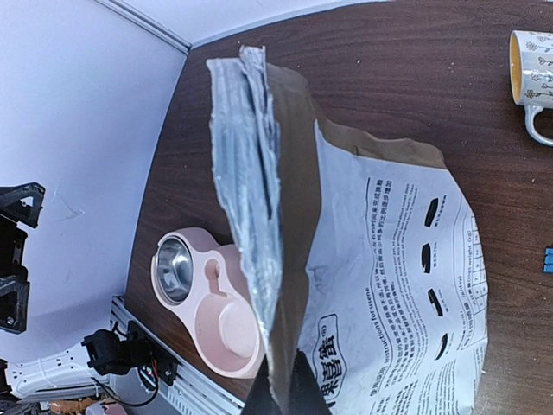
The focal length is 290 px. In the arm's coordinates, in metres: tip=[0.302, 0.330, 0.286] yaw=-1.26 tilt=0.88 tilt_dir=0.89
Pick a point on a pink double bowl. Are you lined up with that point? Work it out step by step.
Pink double bowl: at (199, 280)
Going straight down, the gripper lands at: (413, 305)
Offset right in the picture ≈ -0.300 m
Offset up in the picture ≈ 0.041 m
Picture right, in the arm's axes = (cos(yaw), sin(yaw)) = (cos(-1.26), sin(-1.26)) = (0.306, -0.952)
Picture up, in the arm's axes = (-sin(yaw), cos(yaw)) = (0.952, 0.306)
Move = offset right × picture right + offset up × picture up = -0.300 × (0.306, -0.952) + 0.041 × (0.952, 0.306) = (-0.053, 0.298) m
Target = tip + move = (0.302, 0.330) + (-0.053, 0.298) = (0.249, 0.628) m
Length of the move = √((-0.053)² + 0.298²) = 0.303 m
Lined up (within 0.02 m)? 0.303 ≥ 0.02, so no
